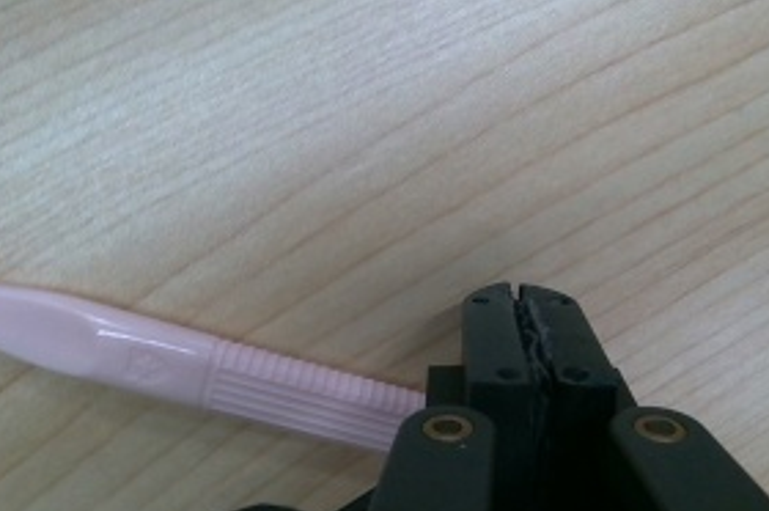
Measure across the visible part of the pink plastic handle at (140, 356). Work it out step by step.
True span ≈ 1.2 cm
Endpoints: (132, 389), (151, 320)
Apparent span = √((151 - 132)² + (389 - 320)²) = 72 px
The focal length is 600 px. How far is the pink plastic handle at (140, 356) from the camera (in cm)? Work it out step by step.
Distance = focal length × true span / apparent span = 600 × 1.2 / 72 = 10.0 cm
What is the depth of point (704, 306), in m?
0.117
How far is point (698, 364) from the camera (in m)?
0.119
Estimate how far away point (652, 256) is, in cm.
11.4
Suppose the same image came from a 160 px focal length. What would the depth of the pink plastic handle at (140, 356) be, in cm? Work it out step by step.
Distance = focal length × true span / apparent span = 160 × 1.2 / 72 = 2.7 cm
